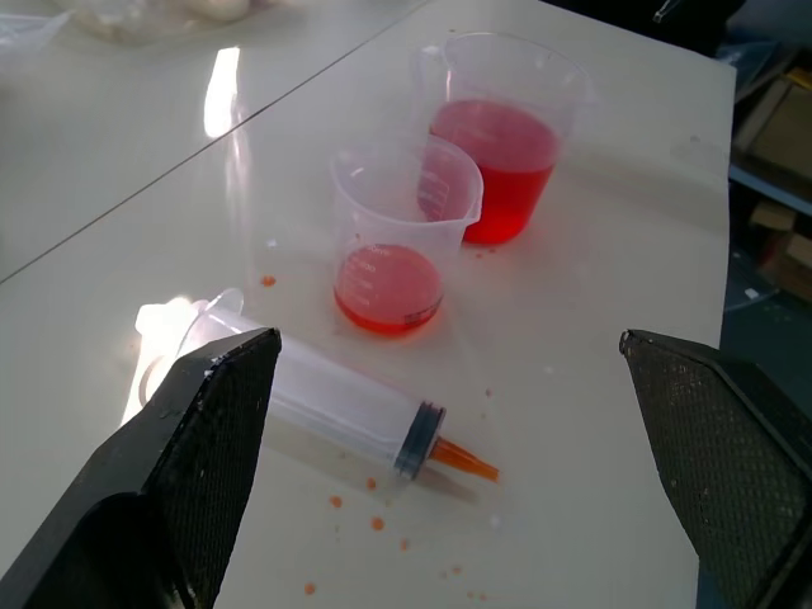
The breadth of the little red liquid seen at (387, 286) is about 60 millimetres.
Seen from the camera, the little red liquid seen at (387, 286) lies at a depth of 263 millimetres.
